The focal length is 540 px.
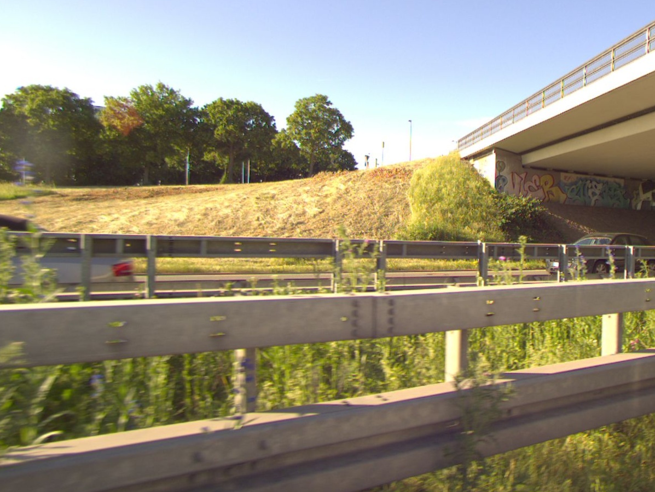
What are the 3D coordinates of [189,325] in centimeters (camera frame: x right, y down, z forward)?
(-100, 56, 416)

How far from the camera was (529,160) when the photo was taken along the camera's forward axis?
111ft

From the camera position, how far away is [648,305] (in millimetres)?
3222

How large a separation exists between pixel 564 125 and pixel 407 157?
68.8ft

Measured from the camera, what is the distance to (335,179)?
115 feet

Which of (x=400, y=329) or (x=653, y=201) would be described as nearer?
(x=400, y=329)

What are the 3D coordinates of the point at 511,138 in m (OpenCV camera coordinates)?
(10.91, -6.13, 30.73)

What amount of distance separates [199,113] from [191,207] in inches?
1786

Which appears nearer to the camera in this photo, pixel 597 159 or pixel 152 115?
pixel 597 159

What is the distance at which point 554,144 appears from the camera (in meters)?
28.8

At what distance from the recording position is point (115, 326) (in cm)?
448

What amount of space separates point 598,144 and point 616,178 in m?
16.2

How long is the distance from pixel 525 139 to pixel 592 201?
11574 millimetres

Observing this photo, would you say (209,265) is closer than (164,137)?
Yes

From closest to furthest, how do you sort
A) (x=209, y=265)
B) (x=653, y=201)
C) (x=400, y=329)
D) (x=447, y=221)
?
(x=400, y=329) → (x=209, y=265) → (x=447, y=221) → (x=653, y=201)

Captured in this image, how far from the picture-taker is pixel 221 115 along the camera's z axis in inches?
2745

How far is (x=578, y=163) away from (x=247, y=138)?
161 feet

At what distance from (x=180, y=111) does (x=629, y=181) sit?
55.0 m

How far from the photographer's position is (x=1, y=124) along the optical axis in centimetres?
7616

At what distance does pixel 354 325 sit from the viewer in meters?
2.29

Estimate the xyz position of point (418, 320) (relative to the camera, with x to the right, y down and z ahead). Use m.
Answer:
(0.42, 0.33, 2.45)

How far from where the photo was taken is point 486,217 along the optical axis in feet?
97.0

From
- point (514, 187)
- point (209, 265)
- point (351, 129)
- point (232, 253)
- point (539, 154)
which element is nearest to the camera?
point (232, 253)
